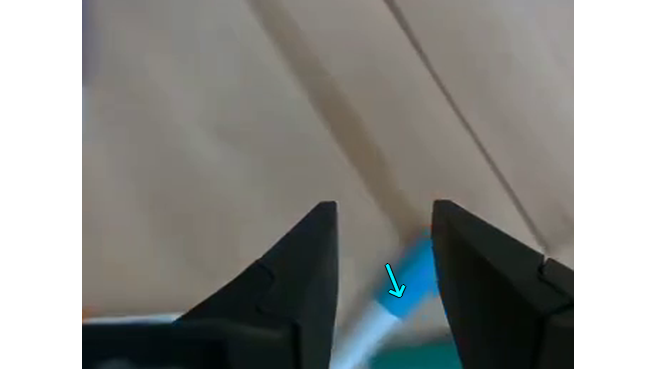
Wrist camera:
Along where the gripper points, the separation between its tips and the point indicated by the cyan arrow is 4.7 cm.
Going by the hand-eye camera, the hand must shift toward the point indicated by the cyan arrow down.
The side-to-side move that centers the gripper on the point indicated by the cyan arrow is 0.7 cm to the right.
